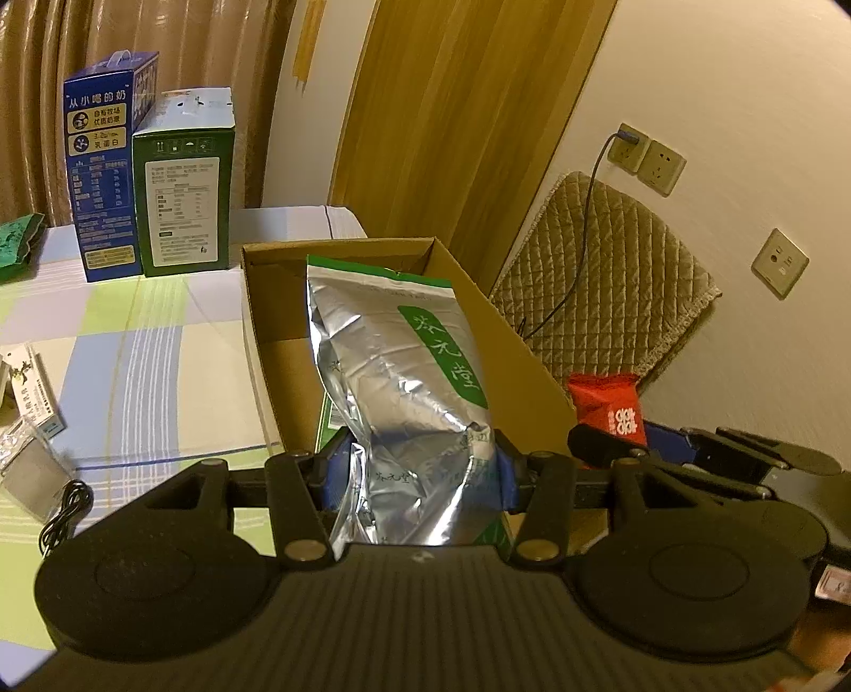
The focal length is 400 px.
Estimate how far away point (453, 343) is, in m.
0.15
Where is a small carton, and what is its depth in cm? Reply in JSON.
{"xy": [184, 140], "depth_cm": 33.3}
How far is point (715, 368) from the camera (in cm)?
56.2
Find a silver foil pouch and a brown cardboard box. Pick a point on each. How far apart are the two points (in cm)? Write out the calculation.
Silver foil pouch: at (391, 337), depth ≈ 14.2 cm
Brown cardboard box: at (530, 409), depth ≈ 32.4 cm
Offset across the image ≈ 11.8 cm
Depth offset = 32.4 - 14.2 = 18.2 cm
Total distance = √(offset across the image² + depth offset²) = √(11.8² + 18.2²) = 21.7 cm
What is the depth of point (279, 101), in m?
1.01
